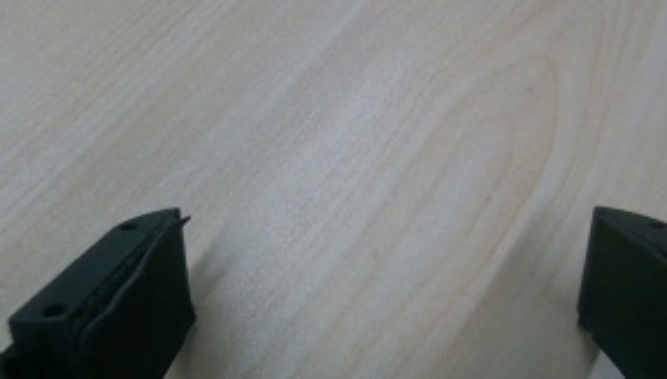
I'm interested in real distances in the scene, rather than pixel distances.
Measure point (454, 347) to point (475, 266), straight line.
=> Approximately 19 mm
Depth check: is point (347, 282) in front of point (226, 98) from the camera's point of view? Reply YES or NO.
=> YES
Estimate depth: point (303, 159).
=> Approximately 125 mm
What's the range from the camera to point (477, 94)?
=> Approximately 132 mm
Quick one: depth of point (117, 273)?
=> Approximately 71 mm
